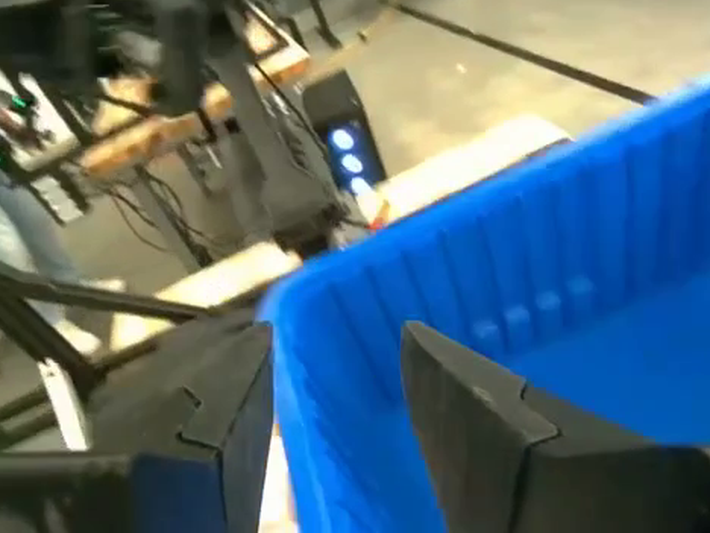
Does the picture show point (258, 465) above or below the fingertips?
below
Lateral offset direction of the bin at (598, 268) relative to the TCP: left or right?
right
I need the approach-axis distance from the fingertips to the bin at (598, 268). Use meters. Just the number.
0.322
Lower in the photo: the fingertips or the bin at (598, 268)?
the fingertips
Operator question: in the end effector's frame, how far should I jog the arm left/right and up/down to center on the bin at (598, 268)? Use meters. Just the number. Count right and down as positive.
[0.261, 0.111]
